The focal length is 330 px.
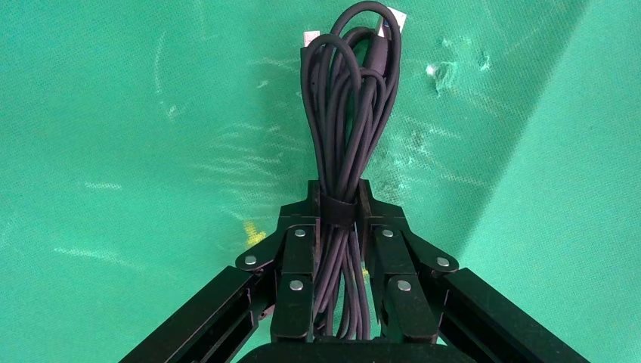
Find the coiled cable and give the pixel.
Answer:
[350,128]

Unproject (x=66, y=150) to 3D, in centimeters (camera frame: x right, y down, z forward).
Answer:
(-13.0, -1.8, 16.6)

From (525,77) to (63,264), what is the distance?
26.6cm

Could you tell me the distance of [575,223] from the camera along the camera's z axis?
0.596 ft

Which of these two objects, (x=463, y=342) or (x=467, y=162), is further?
(x=467, y=162)

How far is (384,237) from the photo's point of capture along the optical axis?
0.386 ft

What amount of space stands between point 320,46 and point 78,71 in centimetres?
11.8

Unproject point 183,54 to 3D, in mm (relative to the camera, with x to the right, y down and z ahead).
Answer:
(-66, -63, 156)

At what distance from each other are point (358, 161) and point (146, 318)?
156 millimetres

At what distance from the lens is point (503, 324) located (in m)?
0.084

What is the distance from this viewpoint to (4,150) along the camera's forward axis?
166 millimetres

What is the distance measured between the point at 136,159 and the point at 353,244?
11.9cm

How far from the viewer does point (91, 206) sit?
0.174 m

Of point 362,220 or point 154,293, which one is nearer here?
point 362,220

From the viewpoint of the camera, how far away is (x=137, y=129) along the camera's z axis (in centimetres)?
16.5

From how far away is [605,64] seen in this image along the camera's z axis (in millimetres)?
161

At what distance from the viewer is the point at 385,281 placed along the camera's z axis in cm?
9.9

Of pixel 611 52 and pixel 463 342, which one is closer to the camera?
pixel 463 342
